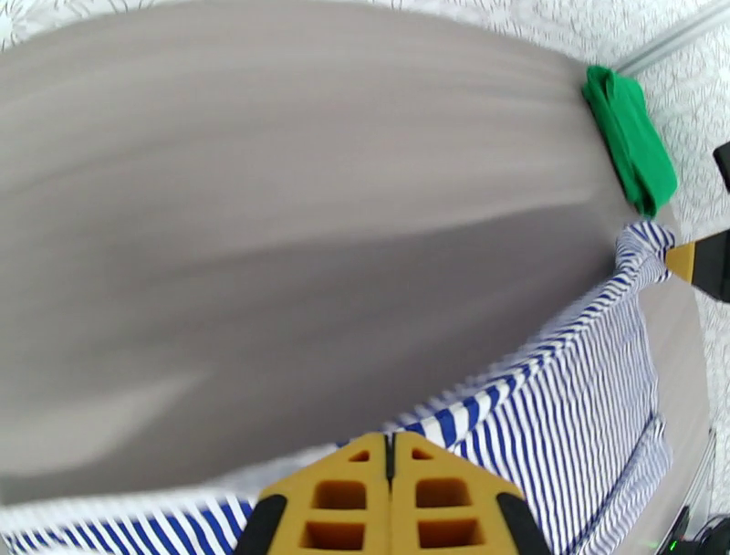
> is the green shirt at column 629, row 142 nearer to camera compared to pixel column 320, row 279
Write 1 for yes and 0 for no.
0
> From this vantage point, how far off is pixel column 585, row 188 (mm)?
343 millimetres or so.
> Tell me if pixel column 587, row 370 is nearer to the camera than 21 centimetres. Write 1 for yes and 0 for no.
0
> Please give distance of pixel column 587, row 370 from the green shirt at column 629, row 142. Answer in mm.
~294 millimetres
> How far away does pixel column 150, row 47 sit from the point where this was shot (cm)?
16.4 centimetres.
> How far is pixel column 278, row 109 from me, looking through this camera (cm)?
Around 19.6 centimetres.
